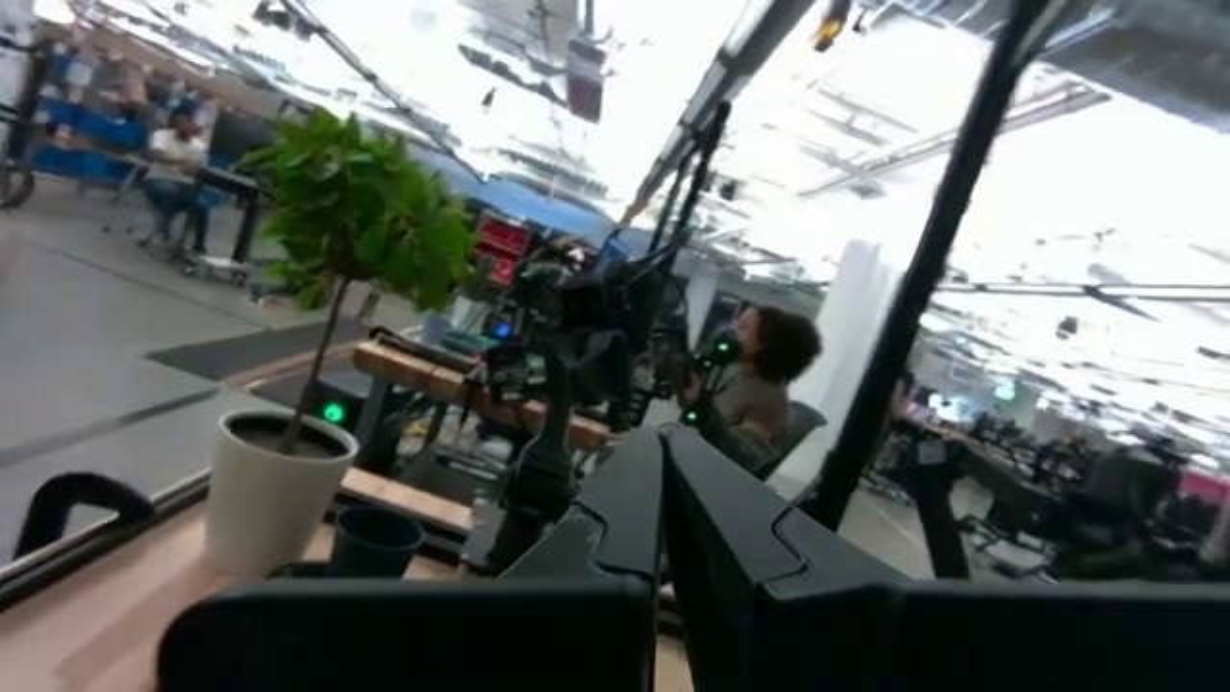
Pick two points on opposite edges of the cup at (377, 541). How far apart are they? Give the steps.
True span ≈ 7.8 cm
Edges: (336, 540), (420, 544)
Span in the image = sqrt((420 - 336)^2 + (544 - 540)^2) = 84 px
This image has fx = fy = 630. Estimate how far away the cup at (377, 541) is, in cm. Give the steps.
Distance from the camera = focal length * true span / span in the image = 630 * 7.8 / 84 = 58.5 cm
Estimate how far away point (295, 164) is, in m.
0.543
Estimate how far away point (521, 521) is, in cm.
78.3
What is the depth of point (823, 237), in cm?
486.7
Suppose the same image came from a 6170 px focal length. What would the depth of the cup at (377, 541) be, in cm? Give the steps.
Distance from the camera = focal length * true span / span in the image = 6170 * 7.8 / 84 = 572.9 cm
